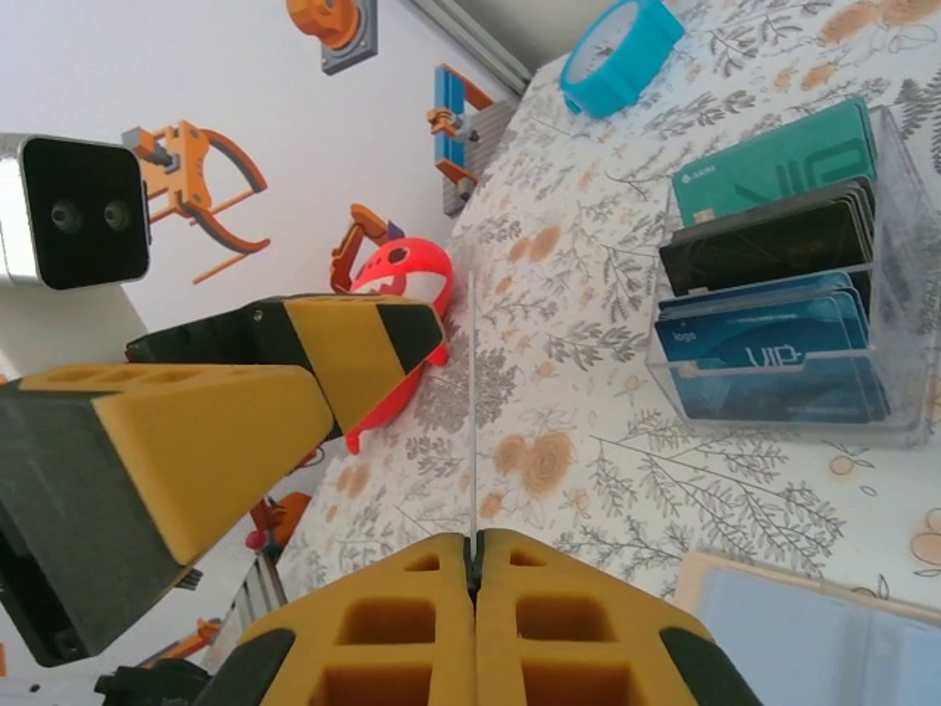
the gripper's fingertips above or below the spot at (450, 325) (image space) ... Below.
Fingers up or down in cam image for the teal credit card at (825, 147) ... Up.
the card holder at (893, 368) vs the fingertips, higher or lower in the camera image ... Higher.
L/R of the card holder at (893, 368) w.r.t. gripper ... Right.
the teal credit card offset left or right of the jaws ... Right: 5.7 inches.
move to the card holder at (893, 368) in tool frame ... Right: 6.1 inches, down: 1.1 inches and forward: 4.7 inches.
